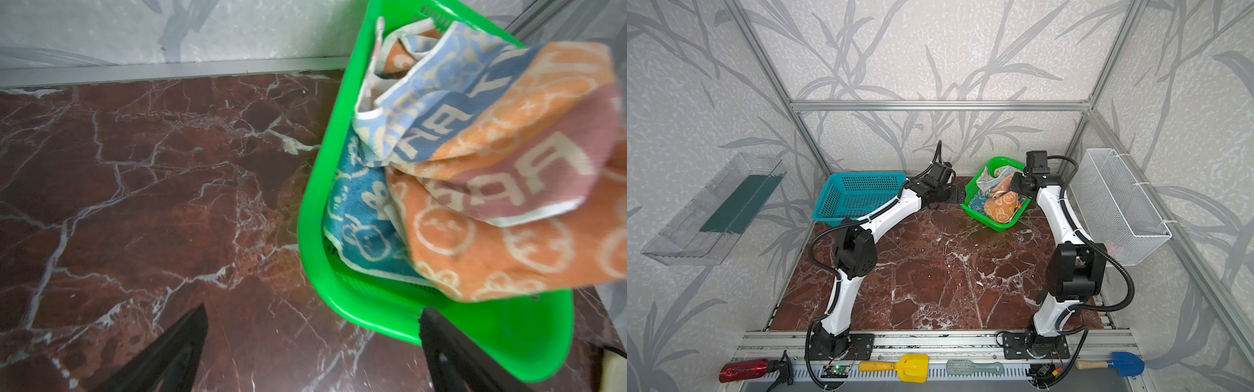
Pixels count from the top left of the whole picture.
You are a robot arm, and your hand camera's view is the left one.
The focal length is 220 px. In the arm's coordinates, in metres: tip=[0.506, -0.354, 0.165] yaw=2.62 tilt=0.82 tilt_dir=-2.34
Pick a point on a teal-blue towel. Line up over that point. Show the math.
Teal-blue towel: pixel (362, 218)
Spot straight below the gripper: (273, 294)
Gap right in the picture ≈ 0.099 m
Gap up in the picture ≈ 0.078 m
Picture right, in the arm's axes = (cos(yaw), sin(yaw)) = (cos(2.62), sin(2.62)) = (-0.867, 0.498)
Picture up, in the arm's axes = (-sin(yaw), cos(yaw)) = (-0.498, -0.867)
Move = gap right × picture right + gap up × picture up = 0.099 × (-0.867, 0.498) + 0.078 × (-0.498, -0.867) = (-0.125, -0.018) m
Target = tip + move = (0.506, -0.354) + (-0.125, -0.018) = (0.381, -0.372) m
Length of the move = √((-0.125)² + (-0.018)²) = 0.126 m
Lined up to begin with (within 0.02 m)? 0.126 ≥ 0.02, so no
